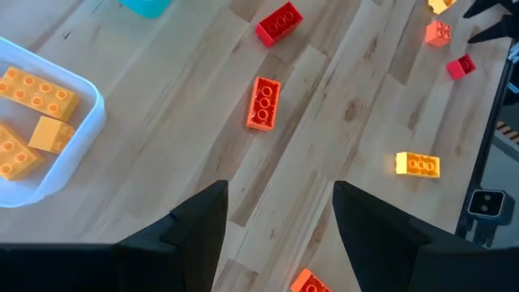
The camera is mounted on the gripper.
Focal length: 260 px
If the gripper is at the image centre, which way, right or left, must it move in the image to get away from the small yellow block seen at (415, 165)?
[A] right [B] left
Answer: [B] left
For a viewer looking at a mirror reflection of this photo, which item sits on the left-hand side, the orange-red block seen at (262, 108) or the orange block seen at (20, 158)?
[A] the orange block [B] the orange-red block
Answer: [B] the orange-red block
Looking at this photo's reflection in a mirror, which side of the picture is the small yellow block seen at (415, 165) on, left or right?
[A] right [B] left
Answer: [B] left
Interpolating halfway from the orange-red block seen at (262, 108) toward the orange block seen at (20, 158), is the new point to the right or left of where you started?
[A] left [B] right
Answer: [A] left
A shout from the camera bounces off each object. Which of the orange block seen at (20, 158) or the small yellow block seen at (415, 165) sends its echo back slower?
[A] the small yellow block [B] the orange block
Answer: [A] the small yellow block
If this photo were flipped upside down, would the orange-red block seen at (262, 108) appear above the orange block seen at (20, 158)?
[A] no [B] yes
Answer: [A] no
